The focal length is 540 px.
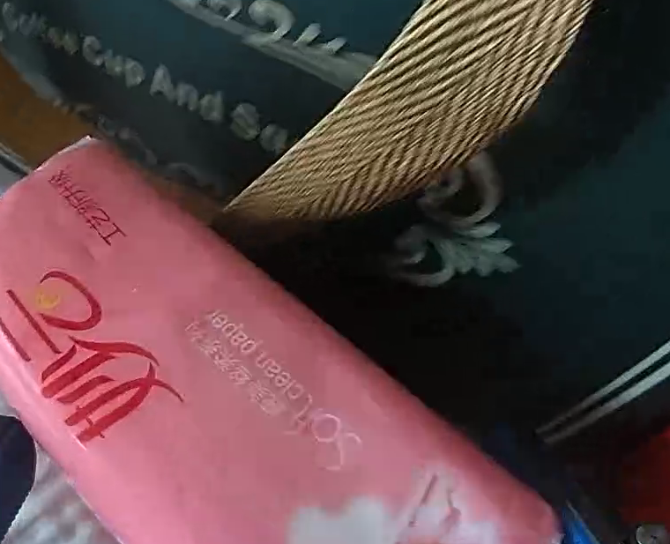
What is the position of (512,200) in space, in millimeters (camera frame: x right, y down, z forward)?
(28, -11, 82)

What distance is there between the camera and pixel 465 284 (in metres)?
0.101

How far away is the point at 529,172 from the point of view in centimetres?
7.6

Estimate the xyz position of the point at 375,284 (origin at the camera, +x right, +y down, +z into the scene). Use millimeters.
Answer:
(8, 3, 113)

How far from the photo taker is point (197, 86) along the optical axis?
0.096m

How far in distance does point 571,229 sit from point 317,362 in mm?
44

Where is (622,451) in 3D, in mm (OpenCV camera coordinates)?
(73, 44, 118)

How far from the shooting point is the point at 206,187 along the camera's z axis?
0.118m

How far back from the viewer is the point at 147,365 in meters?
0.075

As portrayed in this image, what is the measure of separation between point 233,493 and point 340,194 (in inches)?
1.74

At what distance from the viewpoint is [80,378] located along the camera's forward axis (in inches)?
2.84

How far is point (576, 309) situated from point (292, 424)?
0.177 ft

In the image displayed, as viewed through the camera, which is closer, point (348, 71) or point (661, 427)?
point (348, 71)

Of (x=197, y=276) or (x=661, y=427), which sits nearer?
(x=197, y=276)

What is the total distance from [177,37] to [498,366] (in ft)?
0.301

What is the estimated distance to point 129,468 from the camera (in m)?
0.067

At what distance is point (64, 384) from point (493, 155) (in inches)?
2.79

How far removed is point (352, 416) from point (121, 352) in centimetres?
3.5

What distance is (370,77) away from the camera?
0.202 ft

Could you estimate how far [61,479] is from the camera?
0.425ft
